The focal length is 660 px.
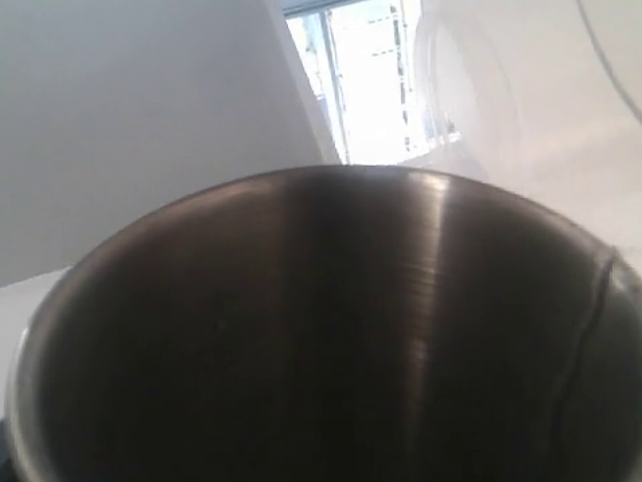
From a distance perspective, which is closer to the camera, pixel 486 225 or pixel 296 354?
pixel 486 225

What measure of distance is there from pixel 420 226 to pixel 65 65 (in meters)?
1.41

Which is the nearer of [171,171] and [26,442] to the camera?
[26,442]

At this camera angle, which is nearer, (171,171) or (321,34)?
(171,171)

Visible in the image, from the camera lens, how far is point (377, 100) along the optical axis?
2735mm

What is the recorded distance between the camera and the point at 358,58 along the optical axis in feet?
8.73

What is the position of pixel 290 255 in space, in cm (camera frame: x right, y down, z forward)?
(-0.6, 0.3, 12.7)

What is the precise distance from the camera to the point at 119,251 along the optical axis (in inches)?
4.22

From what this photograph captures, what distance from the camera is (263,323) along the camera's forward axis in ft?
0.42

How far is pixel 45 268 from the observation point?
1.08 metres

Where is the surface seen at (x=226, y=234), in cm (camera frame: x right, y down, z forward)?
(-1.7, -0.1, 12.1)

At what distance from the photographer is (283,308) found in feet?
0.43

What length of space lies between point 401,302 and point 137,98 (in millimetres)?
1292

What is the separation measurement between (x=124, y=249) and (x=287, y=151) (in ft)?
3.98

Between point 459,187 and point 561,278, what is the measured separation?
24mm

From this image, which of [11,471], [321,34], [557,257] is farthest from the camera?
[321,34]

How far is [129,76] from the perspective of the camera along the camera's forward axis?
4.482 ft

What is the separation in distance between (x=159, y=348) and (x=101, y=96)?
4.302 feet

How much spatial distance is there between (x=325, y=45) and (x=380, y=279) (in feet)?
8.55

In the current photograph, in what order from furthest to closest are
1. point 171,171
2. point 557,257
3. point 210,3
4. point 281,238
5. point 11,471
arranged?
1. point 210,3
2. point 171,171
3. point 281,238
4. point 557,257
5. point 11,471

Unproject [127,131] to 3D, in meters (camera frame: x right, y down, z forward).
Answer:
(-0.370, -0.210, 1.269)

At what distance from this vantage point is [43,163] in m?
1.21

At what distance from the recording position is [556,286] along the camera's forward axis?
4.12 inches
